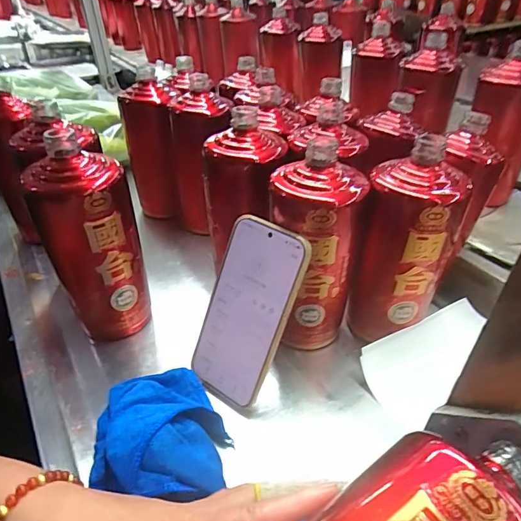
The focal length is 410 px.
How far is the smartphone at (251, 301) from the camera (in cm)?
35.3
